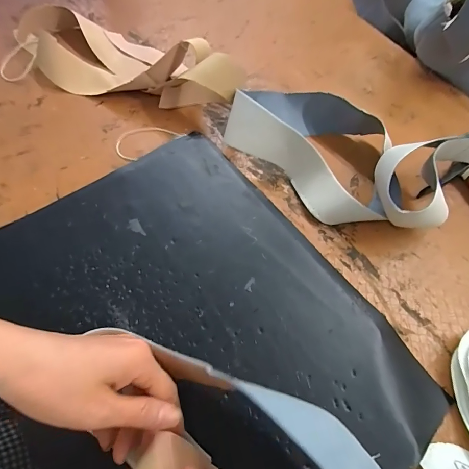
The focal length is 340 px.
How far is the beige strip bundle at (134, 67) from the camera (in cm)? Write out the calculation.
Edges: (14, 34), (244, 86)
Actual size ≈ 33.1 cm
Size in pixels = sqrt((244 - 14)^2 + (86 - 34)^2) = 236 px
Distance from the camera = focal length * actual size / size in pixels = 340 * 33.1 / 236 = 47.7 cm
